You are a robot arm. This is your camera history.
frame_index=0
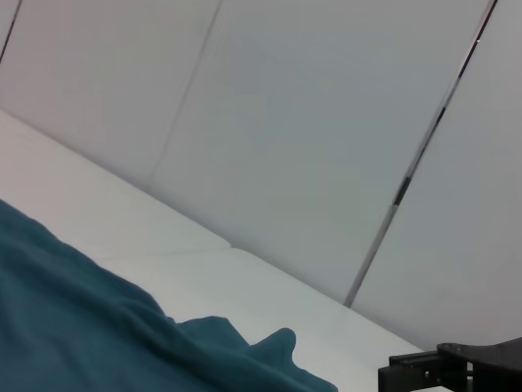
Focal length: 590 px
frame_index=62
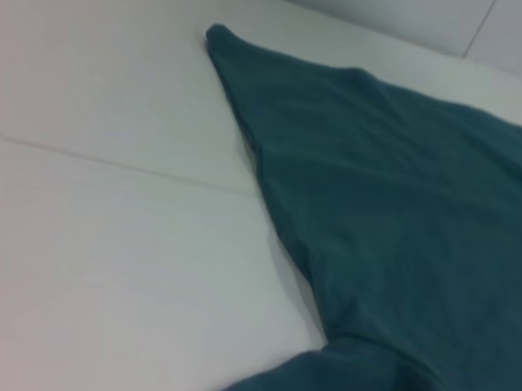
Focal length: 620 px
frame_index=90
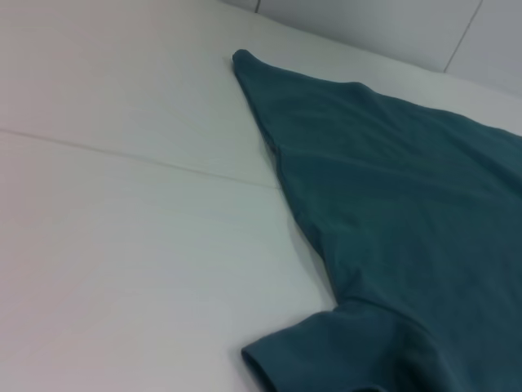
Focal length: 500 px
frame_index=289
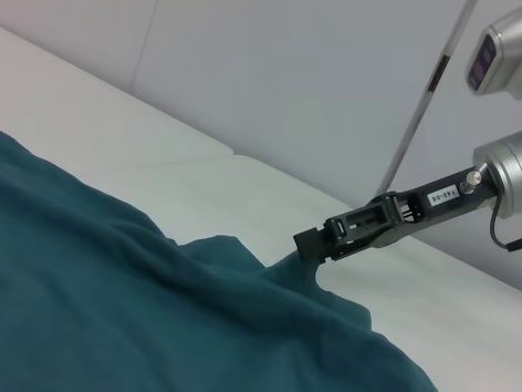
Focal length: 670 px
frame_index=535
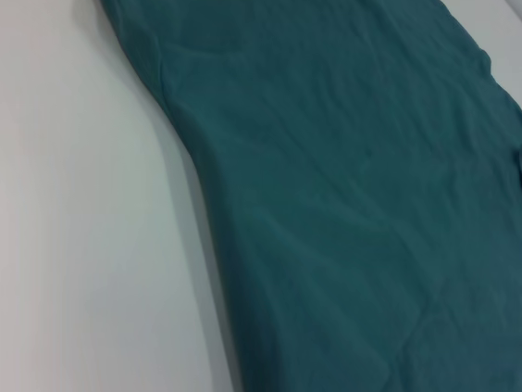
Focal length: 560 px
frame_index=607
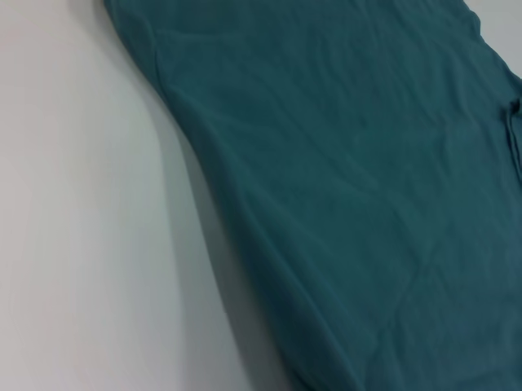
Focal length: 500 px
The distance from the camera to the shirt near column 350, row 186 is 0.307 m.
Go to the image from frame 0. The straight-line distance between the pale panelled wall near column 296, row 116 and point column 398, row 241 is 0.237 m.
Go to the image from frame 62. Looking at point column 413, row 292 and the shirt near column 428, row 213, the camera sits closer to point column 413, row 292.
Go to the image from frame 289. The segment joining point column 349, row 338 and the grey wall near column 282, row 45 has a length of 0.508 m.
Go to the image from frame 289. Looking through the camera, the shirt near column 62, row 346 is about 0.347 m away.
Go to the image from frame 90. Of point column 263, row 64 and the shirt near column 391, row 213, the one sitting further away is point column 263, row 64.
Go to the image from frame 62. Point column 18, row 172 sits 0.315 m from the camera.
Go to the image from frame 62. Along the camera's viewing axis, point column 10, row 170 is 0.314 m out.
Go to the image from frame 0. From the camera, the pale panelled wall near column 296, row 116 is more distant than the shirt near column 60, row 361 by 0.490 m.
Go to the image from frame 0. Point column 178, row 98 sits 0.979 m from the camera.
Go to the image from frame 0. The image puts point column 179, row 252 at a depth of 0.758 m.
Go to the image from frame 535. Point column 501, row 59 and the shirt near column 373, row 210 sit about 0.537 m from each other.
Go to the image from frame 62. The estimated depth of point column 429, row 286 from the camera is 0.362 m.
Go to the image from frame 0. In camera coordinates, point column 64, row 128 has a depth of 1.080 m.
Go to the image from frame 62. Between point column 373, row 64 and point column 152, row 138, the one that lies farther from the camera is point column 373, row 64.
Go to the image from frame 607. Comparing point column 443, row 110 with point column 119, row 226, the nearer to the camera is point column 119, row 226.
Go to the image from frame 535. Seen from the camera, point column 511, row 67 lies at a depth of 0.775 m.
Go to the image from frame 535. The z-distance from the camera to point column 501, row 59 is 0.776 m.
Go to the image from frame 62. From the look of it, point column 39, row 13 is 0.505 m from the camera.
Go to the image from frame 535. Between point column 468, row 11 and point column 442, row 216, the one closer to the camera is point column 442, row 216.
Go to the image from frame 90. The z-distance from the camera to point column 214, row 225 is 0.313 m.
